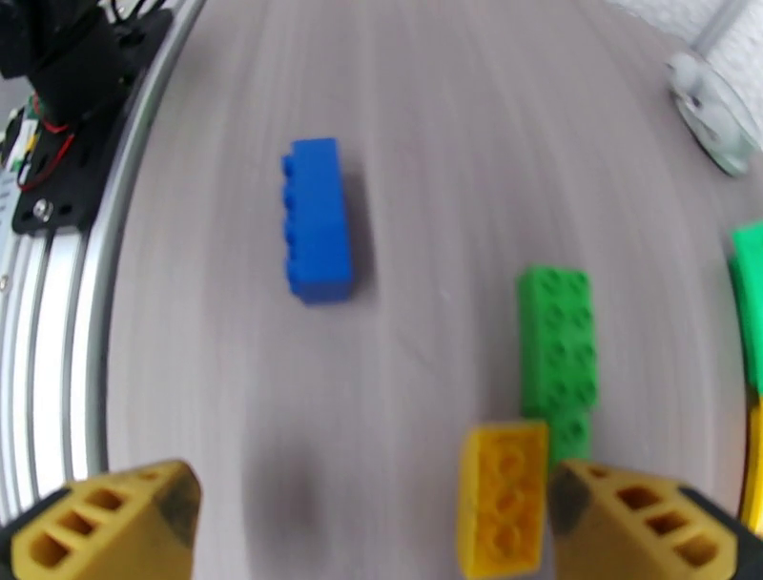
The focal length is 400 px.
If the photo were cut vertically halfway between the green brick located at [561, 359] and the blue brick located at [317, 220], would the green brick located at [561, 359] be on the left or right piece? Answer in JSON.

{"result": "right"}

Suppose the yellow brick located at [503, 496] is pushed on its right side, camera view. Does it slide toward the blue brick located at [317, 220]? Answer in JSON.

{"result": "yes"}

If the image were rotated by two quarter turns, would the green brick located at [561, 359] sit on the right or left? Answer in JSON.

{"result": "left"}

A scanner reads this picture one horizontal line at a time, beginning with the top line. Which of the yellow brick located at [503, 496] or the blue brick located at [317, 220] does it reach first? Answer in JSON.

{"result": "the blue brick"}

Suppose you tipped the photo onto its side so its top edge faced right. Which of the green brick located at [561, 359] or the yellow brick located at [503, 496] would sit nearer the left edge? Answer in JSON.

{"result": "the yellow brick"}

